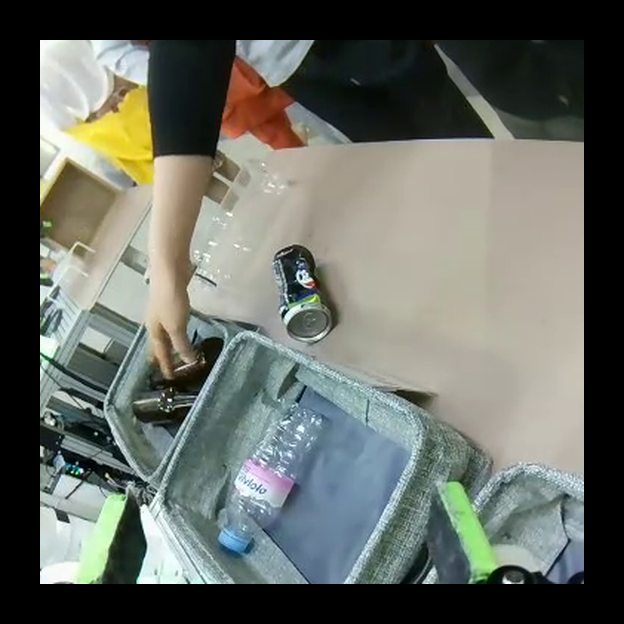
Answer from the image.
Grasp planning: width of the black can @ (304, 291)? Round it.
5 cm.

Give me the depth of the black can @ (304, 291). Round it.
64 cm.

